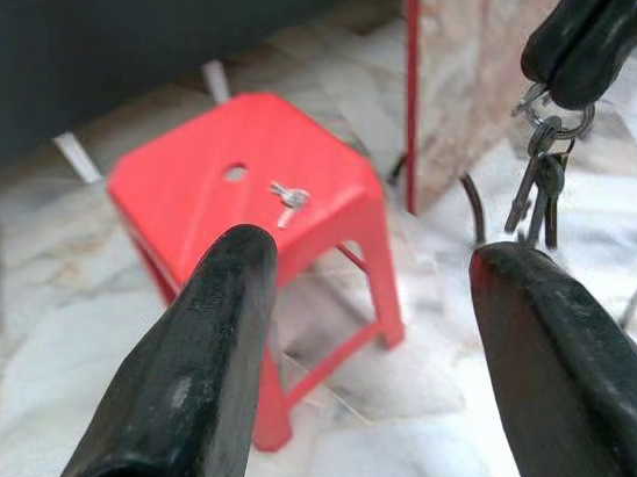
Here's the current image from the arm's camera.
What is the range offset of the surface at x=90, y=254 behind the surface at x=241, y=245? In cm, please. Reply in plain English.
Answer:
96.3 cm more distance.
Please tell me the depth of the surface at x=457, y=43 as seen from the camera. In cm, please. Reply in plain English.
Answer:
Maybe 56.6 cm.
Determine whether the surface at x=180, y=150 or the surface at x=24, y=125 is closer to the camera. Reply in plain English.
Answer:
Should be the surface at x=180, y=150.
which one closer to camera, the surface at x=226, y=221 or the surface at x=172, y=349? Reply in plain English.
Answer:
The surface at x=172, y=349 is nearer the lens.
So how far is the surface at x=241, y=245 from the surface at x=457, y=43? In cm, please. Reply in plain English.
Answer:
Around 56.3 cm, point to point.
